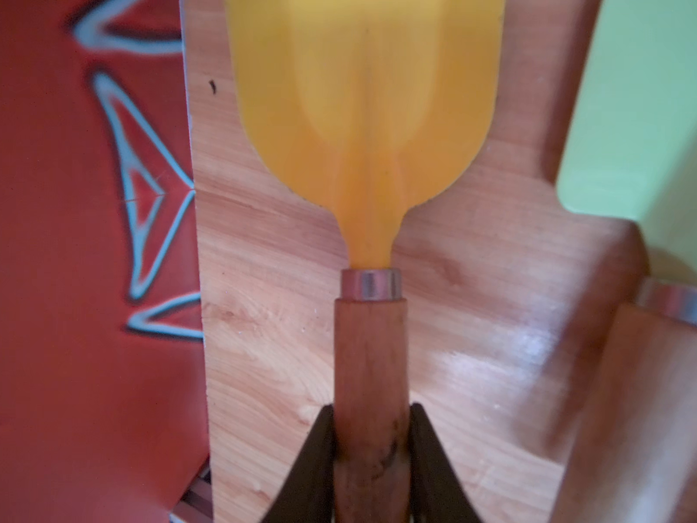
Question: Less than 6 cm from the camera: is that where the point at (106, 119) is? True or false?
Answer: false

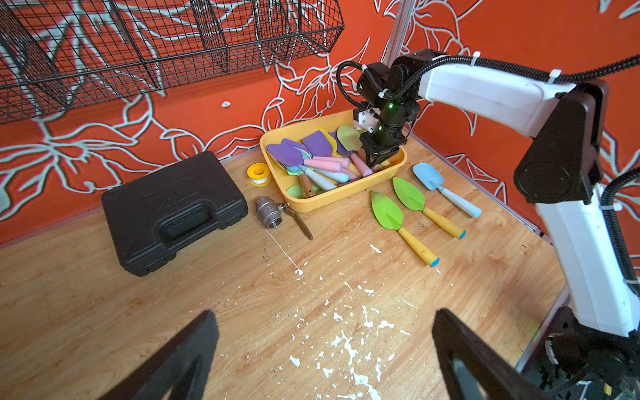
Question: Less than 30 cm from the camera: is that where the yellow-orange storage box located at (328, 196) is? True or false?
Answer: false

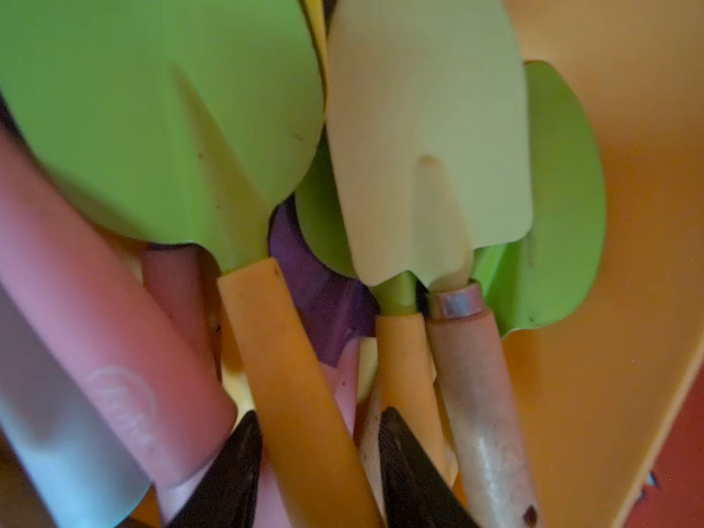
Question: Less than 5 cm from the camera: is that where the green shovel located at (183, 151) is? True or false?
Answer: false

